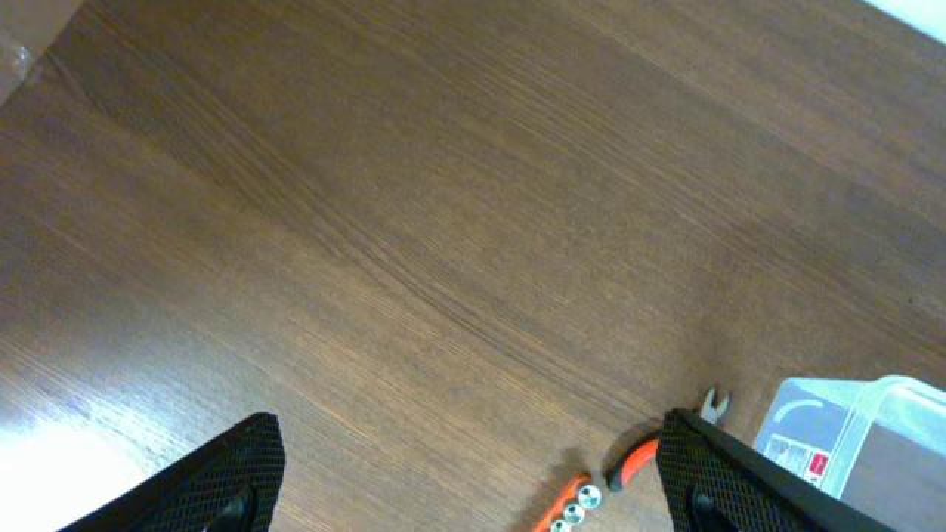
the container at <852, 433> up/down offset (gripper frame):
down 0.133 metres
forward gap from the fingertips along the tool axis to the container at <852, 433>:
0.132 metres
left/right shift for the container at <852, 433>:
right 0.216 metres
